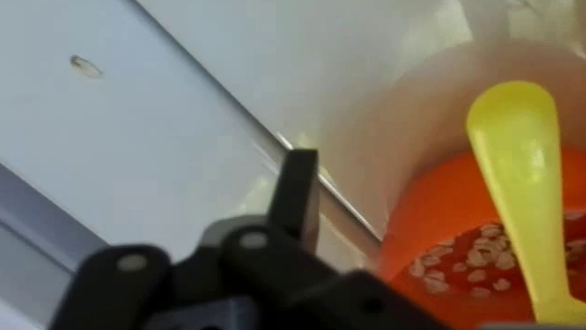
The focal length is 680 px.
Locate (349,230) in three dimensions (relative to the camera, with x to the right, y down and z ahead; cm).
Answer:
(2.3, 2.7, 28.1)

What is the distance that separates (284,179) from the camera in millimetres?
140

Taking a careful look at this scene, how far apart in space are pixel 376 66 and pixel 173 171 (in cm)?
9.0

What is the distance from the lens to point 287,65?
227mm

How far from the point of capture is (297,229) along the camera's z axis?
0.127 meters

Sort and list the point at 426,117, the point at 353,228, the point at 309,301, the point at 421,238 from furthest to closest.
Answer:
the point at 353,228, the point at 426,117, the point at 421,238, the point at 309,301

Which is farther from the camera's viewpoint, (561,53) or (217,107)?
(217,107)

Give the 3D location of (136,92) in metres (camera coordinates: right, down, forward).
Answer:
(-0.054, -0.025, 0.241)

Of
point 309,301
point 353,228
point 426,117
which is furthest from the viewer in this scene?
point 353,228

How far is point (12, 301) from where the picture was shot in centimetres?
32.6

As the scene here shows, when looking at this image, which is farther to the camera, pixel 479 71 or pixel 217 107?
pixel 217 107

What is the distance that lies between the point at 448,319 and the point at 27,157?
181 millimetres

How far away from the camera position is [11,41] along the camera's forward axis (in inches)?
9.06

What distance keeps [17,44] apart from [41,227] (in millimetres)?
136

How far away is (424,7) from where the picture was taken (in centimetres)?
20.7

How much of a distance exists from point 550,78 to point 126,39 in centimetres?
14.2

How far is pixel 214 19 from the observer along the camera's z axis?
218 millimetres

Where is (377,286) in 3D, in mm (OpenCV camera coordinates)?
(12, 17, 96)

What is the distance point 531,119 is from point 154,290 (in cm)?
10.1

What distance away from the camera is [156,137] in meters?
0.253

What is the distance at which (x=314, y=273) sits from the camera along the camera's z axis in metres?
0.103

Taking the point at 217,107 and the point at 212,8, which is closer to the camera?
the point at 212,8

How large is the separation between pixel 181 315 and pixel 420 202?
0.443 ft
